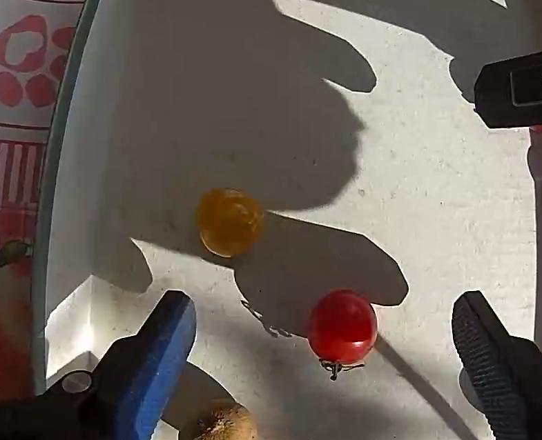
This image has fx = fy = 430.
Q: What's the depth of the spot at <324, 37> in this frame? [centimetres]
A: approximately 14.9 centimeters
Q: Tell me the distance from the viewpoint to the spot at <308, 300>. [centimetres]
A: approximately 13.9 centimeters
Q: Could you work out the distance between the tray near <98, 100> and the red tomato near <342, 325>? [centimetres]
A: approximately 11.6 centimeters
